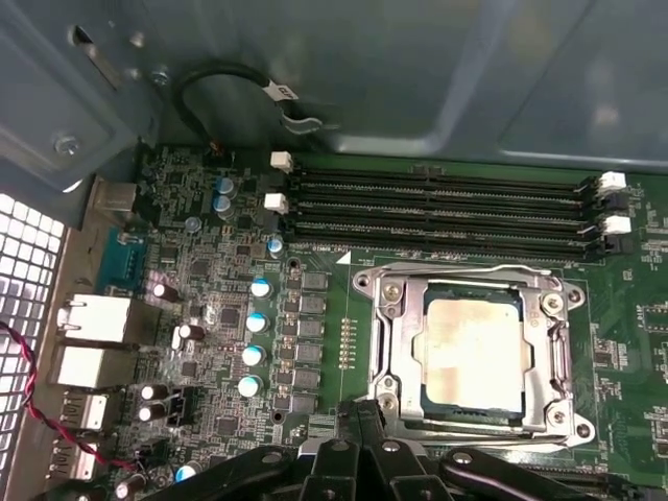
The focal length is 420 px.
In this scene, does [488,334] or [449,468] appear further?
[488,334]

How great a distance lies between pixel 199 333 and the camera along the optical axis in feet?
0.587

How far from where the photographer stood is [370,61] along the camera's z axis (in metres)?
0.147

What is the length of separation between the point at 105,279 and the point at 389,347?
0.126 m

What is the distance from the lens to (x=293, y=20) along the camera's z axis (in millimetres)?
131

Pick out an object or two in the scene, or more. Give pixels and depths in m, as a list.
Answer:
- silver-topped square cpu [471, 354]: 0.170 m

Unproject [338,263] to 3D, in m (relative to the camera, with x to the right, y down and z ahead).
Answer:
(0.003, 0.004, 0.189)

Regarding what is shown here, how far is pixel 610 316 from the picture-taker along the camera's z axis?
18.1 centimetres

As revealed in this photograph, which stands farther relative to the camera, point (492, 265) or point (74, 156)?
point (492, 265)

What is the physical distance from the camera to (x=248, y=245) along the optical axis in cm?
19.2

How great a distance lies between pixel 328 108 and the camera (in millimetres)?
175

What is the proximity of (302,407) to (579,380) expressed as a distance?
0.386ft

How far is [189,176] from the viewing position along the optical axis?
0.202 meters

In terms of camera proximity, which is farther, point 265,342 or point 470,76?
point 265,342

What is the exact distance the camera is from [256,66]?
0.498ft

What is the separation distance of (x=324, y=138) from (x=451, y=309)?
9.8 cm

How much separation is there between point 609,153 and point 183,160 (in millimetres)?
201

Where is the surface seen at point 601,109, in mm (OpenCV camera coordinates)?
(104, -56, 158)
